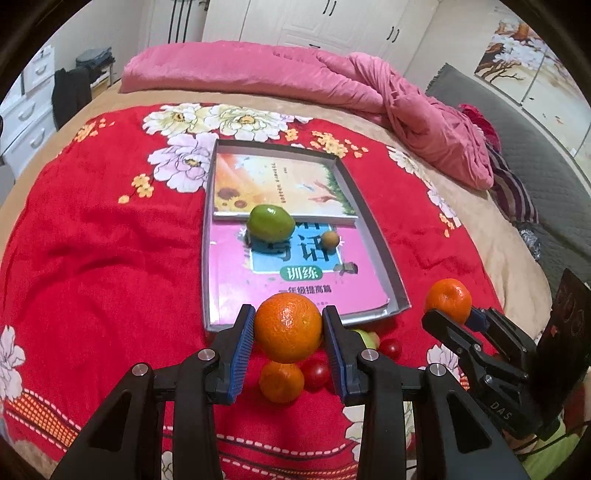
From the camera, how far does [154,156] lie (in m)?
0.29

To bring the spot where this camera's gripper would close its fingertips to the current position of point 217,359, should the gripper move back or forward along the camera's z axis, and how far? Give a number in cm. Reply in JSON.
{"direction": "back", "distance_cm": 5.6}

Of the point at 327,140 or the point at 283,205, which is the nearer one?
the point at 283,205

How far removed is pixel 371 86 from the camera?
72.2 centimetres

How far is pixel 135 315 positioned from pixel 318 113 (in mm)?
665

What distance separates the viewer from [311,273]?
264 millimetres

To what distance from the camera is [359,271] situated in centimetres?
28.6

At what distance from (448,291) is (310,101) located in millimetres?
720

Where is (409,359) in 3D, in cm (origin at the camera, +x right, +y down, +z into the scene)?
(14.6, 13.1, 23.1)

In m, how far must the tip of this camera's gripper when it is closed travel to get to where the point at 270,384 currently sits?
0.09

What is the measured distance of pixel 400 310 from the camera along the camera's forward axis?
0.764 ft

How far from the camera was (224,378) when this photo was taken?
69 millimetres

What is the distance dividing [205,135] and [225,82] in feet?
1.05

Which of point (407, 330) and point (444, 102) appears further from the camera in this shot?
point (444, 102)

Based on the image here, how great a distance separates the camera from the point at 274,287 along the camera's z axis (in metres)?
0.24

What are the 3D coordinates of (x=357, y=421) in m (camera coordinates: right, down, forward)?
(0.068, 0.174, 0.181)

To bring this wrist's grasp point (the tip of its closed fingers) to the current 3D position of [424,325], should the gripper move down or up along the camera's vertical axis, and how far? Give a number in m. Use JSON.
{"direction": "down", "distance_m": 0.019}

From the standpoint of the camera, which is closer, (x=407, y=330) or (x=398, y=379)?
(x=398, y=379)

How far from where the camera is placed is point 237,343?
0.281 feet

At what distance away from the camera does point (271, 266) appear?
25.5 centimetres

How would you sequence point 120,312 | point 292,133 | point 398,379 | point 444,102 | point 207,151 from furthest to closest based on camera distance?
point 444,102 → point 292,133 → point 207,151 → point 120,312 → point 398,379

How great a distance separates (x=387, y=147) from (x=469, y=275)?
15.26 inches

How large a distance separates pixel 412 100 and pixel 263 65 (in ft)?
1.58

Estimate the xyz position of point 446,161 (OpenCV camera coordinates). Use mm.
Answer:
(538, -316, 607)

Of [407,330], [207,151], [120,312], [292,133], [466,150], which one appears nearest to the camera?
[120,312]

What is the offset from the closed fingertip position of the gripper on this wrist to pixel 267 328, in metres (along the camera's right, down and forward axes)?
(-0.011, 0.001, -0.026)

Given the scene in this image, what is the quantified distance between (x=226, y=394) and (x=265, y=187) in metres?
0.29
